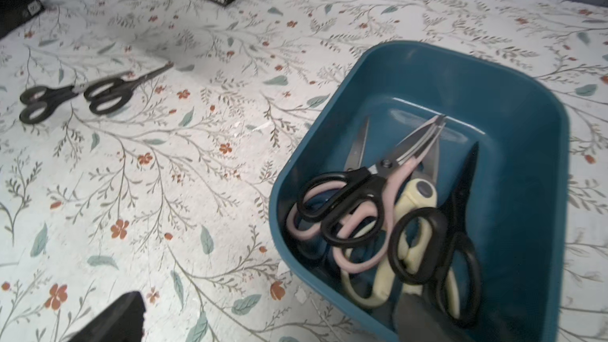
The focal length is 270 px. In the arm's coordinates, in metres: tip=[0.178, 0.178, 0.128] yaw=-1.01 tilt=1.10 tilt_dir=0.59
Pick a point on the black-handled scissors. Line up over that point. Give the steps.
Black-handled scissors: pixel (447, 218)
Spot straight below the gripper: (283, 337)
Offset right in the image ≈ 0.135 m
Offset up in the image ≈ 0.074 m
Image right, in the arm's axes = (cos(yaw), sin(yaw)) = (cos(-1.01), sin(-1.01)) = (0.532, -0.847)
Image up, in the arm's axes = (-sin(yaw), cos(yaw)) = (0.847, 0.532)
Move = offset right × image right + offset up × image up = 0.135 × (0.532, -0.847) + 0.074 × (0.847, 0.532) = (0.134, -0.075) m
Goal = tip + move = (0.178, 0.178) + (0.134, -0.075) = (0.312, 0.103) m
Length of the move = √(0.134² + (-0.075)²) = 0.154 m
Already lined up (within 0.02 m)? 0.154 ≥ 0.02, so no
